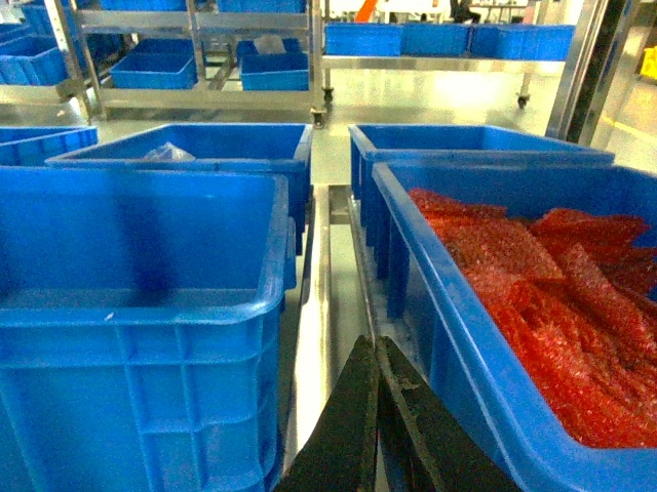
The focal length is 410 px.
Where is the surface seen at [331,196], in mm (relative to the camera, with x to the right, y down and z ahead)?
(-13, -147, 1040)

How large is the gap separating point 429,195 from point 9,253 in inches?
20.94

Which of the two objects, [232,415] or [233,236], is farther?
[233,236]

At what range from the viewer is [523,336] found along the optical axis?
290 millimetres

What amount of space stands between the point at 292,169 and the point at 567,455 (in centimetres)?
48.8

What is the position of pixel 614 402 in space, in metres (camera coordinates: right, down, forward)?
(0.153, 0.082, 0.226)

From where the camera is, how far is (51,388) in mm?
220

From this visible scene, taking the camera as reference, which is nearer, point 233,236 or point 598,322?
point 598,322

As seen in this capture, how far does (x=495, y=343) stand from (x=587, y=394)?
9.1 cm

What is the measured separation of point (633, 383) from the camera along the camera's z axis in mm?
298

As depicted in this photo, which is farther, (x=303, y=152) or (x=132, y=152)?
(x=132, y=152)

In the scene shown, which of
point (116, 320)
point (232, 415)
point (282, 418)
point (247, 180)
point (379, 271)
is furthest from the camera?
point (379, 271)

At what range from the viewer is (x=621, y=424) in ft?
0.705

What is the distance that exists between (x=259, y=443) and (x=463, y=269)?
266 millimetres

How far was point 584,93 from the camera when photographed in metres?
0.774

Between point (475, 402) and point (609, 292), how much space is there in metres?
0.257

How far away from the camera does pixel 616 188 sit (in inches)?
22.99

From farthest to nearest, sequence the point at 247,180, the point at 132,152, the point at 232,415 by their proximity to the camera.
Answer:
the point at 132,152 > the point at 247,180 > the point at 232,415

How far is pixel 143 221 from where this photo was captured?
506 mm

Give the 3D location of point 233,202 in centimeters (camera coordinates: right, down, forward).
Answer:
(-12.6, -6.4, 50.4)

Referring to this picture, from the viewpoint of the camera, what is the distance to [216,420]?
24.2 cm

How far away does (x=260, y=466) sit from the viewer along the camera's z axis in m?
0.272

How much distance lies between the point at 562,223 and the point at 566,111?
0.438 meters
